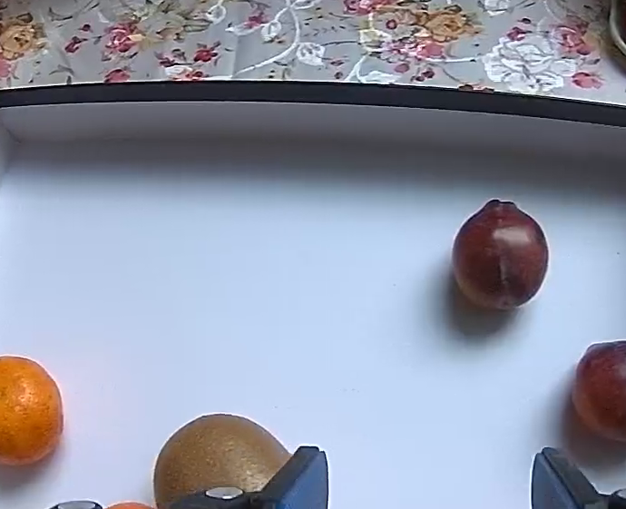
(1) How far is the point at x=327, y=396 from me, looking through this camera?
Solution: 24.7 centimetres
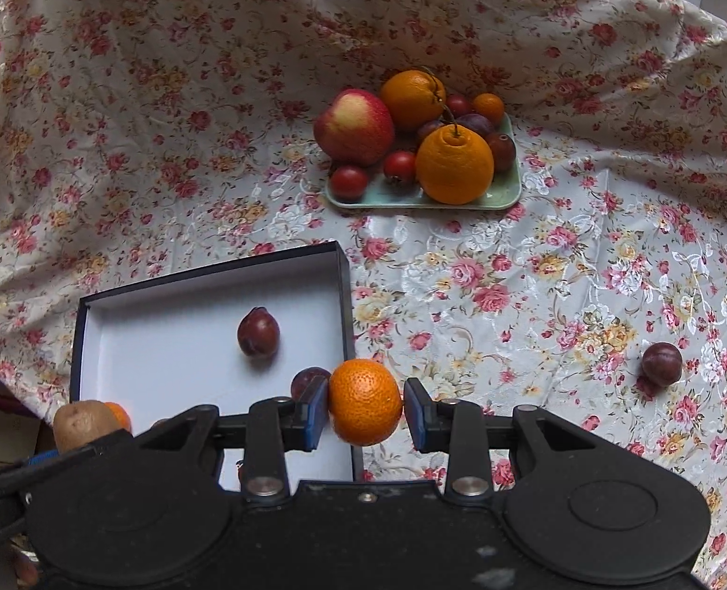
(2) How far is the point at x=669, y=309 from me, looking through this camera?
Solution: 22.2 centimetres
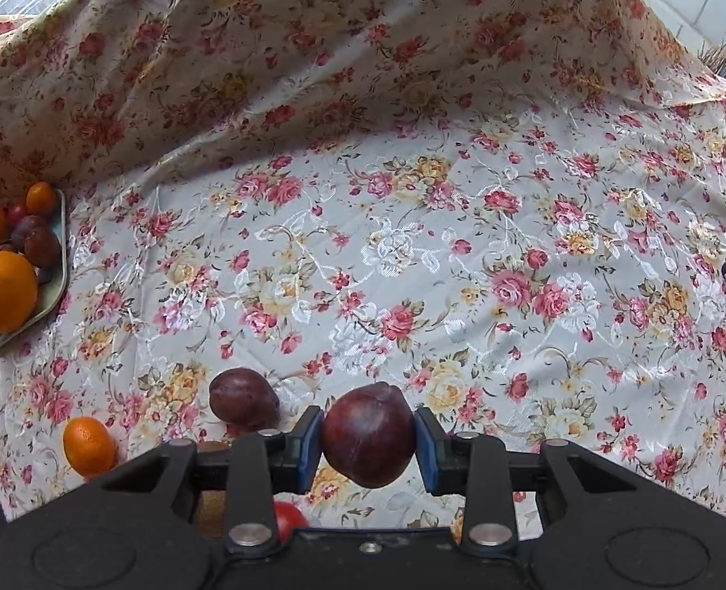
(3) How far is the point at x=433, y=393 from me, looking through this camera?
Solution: 23.7 centimetres
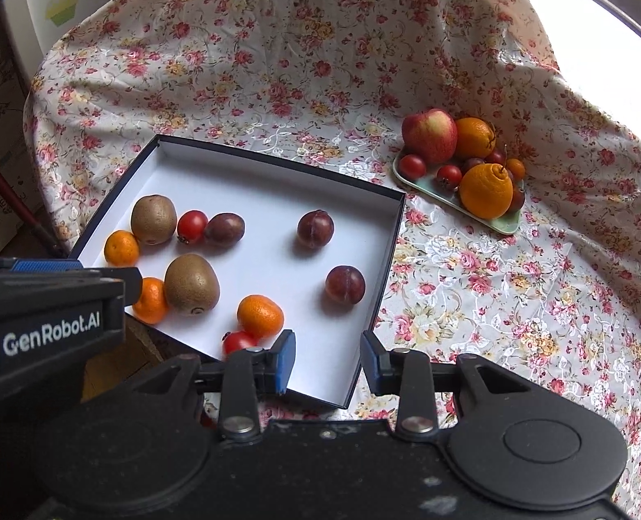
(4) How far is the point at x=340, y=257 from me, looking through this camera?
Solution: 30.3 centimetres
